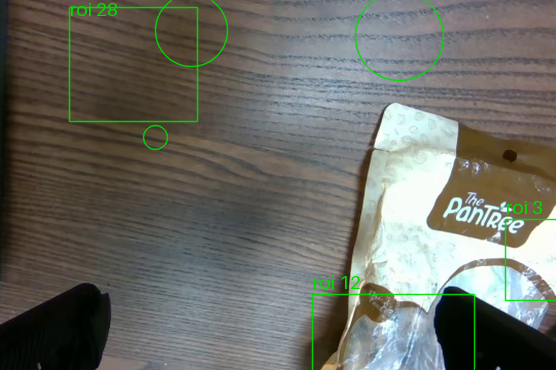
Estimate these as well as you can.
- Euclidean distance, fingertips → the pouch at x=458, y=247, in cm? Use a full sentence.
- The Euclidean distance from the gripper fingertips to the pouch at x=458, y=247 is 15.9 cm.
